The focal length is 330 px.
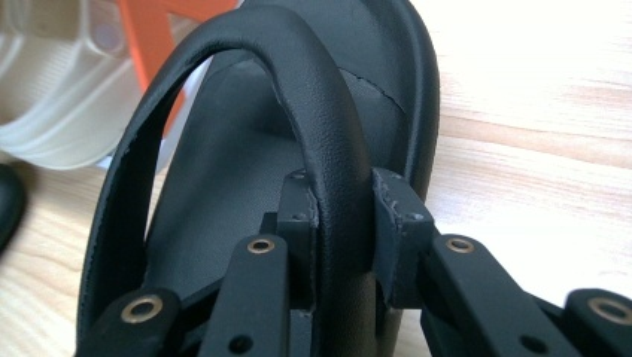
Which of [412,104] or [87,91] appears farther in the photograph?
[87,91]

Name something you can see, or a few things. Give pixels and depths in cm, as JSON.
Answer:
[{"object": "strap", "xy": [328, 134], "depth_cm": 8.4}]

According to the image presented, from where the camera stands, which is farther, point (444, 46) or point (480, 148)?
point (444, 46)

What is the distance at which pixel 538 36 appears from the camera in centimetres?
20.4

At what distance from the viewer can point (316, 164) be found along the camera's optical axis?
0.272ft

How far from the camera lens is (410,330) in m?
0.16

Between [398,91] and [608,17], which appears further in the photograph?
[608,17]

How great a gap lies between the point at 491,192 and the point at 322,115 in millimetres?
132

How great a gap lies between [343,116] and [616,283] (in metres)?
0.16

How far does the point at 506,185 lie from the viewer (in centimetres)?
17.4

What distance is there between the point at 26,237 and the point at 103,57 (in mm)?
153

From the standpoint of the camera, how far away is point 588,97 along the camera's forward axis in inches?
7.14

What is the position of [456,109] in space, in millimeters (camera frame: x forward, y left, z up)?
(199, -87, 42)

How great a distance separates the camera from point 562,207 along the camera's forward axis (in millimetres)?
163

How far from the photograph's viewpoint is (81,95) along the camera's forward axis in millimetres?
210

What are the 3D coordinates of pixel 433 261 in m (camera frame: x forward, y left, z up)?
(0.068, -0.025, -0.018)

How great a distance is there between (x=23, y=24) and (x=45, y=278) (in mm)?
186

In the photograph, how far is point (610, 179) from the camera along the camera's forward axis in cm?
16.3
